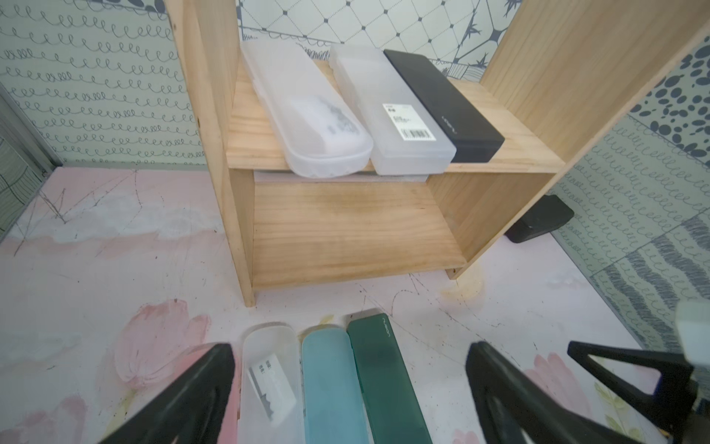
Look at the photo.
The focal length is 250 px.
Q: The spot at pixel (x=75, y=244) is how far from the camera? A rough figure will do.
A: The spot at pixel (x=75, y=244) sits about 0.40 metres away.
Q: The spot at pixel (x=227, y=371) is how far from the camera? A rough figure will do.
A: The spot at pixel (x=227, y=371) sits about 0.09 metres away.
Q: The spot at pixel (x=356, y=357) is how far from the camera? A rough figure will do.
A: The spot at pixel (x=356, y=357) sits about 0.36 metres away.
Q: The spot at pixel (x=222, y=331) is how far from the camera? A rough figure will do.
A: The spot at pixel (x=222, y=331) sits about 0.37 metres away.
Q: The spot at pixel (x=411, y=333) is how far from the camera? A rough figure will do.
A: The spot at pixel (x=411, y=333) sits about 0.42 metres away.
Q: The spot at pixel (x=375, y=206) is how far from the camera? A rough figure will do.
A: The spot at pixel (x=375, y=206) sits about 0.50 metres away.
